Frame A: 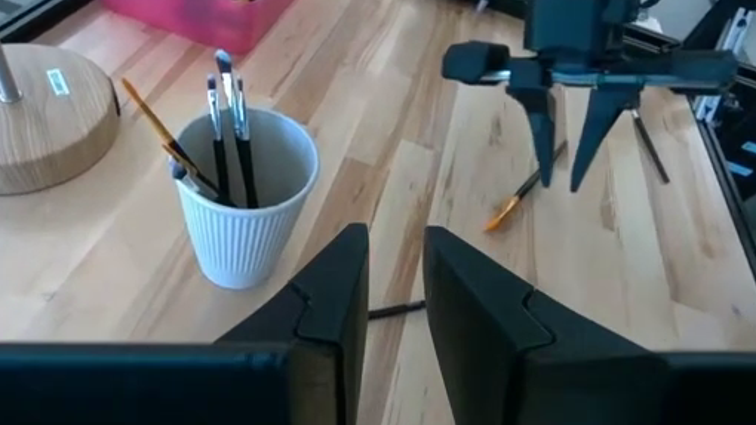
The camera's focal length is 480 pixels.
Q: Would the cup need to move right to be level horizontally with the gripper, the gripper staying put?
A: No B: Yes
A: B
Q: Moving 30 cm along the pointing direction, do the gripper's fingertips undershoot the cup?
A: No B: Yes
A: A
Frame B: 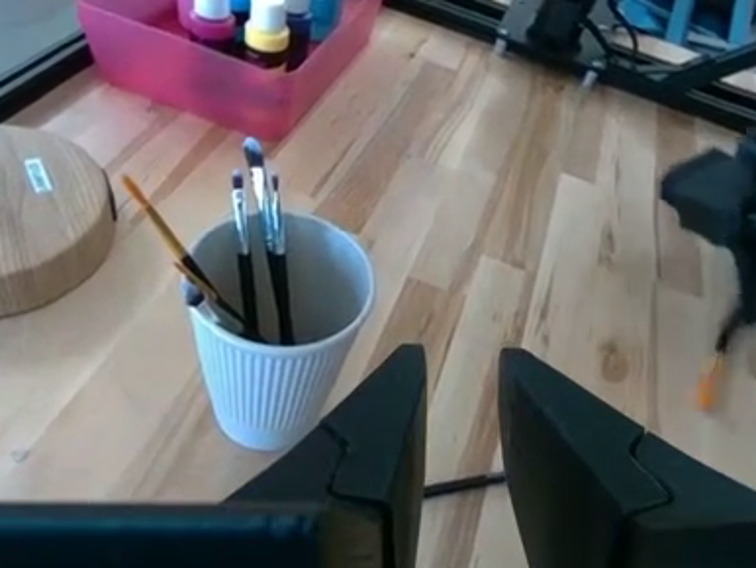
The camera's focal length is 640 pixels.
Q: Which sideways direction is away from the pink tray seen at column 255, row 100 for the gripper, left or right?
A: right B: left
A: A
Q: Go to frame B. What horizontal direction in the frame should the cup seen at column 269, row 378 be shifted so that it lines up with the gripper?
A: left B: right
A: B
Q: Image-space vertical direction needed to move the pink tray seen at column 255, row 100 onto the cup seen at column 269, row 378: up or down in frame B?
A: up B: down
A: B
